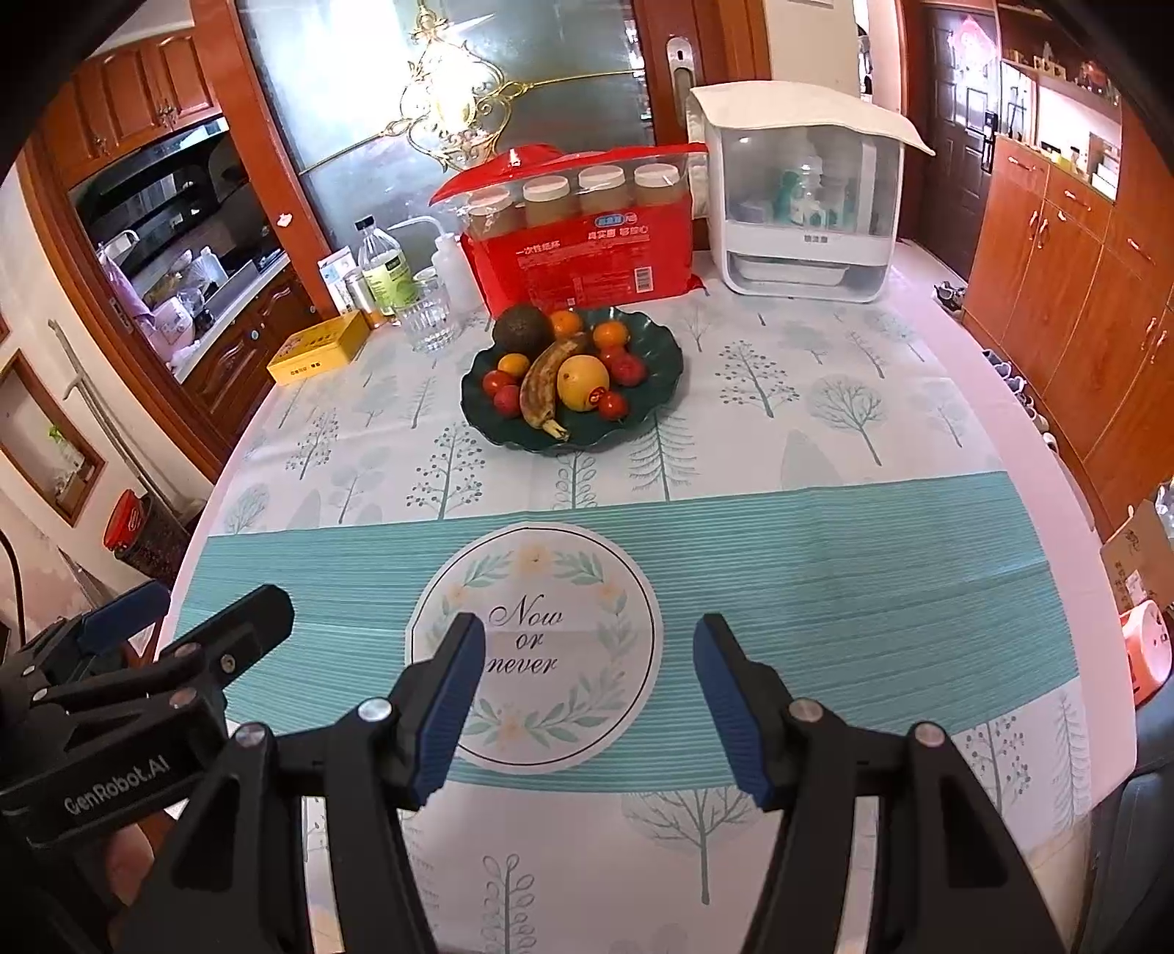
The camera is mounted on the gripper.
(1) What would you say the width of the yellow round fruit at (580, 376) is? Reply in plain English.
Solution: A gripper closing on the yellow round fruit at (580, 376) needs an opening of about 2.0 in.
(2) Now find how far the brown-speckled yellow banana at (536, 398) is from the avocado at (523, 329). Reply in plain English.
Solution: The distance separating the avocado at (523, 329) and the brown-speckled yellow banana at (536, 398) is roughly 4.3 in.
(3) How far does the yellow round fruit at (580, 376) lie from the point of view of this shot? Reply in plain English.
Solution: Seen from the camera, the yellow round fruit at (580, 376) lies at a depth of 16.2 in.
